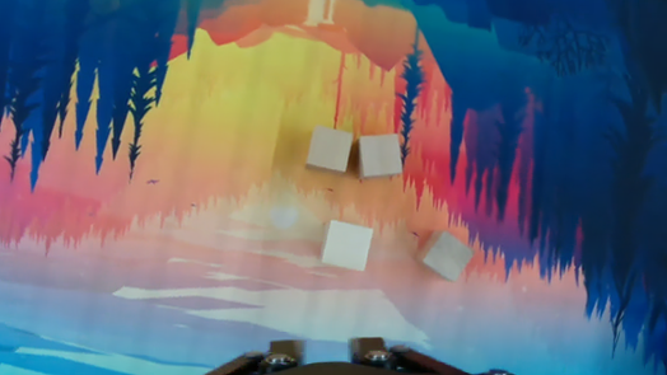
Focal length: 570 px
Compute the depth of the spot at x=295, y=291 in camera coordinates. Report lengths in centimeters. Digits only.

44.6

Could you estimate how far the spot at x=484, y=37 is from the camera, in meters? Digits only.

0.480

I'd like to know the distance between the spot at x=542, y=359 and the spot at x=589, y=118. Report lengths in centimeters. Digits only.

20.2

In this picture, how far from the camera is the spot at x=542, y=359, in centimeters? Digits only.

46.2

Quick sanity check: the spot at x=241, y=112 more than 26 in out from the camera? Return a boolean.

false

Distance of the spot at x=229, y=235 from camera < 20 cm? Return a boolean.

false

